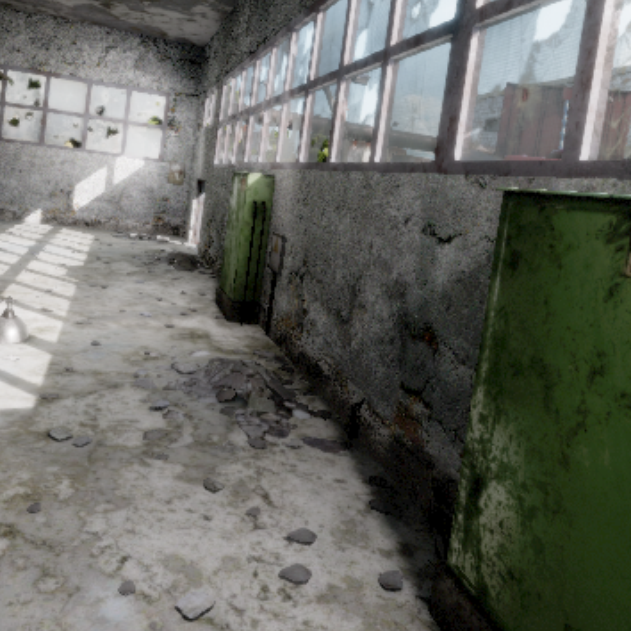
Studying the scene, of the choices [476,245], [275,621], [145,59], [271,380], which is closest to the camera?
[275,621]

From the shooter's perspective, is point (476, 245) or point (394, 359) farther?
point (394, 359)

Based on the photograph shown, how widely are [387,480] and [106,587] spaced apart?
2449 mm

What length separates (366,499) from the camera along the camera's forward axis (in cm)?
476

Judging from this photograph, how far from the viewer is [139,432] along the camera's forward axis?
5.28 metres

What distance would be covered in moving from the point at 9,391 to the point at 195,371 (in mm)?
1993

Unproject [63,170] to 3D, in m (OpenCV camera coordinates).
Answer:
(-8.65, -5.02, 18.71)

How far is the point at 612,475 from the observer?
8.04 feet

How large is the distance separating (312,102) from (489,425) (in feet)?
20.1

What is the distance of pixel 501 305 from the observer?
308 cm

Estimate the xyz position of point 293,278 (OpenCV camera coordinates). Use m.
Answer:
(-0.32, -0.56, 7.99)

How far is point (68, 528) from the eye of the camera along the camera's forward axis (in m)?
3.86

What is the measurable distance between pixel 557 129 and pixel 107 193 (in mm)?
14464

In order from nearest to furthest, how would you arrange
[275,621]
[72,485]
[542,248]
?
1. [542,248]
2. [275,621]
3. [72,485]

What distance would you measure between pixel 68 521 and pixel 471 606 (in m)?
2.52

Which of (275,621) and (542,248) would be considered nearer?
(542,248)

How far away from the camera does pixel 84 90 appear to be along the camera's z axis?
2368 cm

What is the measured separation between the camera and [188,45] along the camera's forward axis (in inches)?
744

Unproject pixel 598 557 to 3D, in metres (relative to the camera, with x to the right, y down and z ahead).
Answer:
(1.14, 0.95, 2.53)

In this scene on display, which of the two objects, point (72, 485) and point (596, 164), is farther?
point (72, 485)

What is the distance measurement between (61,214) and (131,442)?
16.4 m

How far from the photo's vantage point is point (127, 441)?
16.7 ft

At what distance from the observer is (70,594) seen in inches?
131
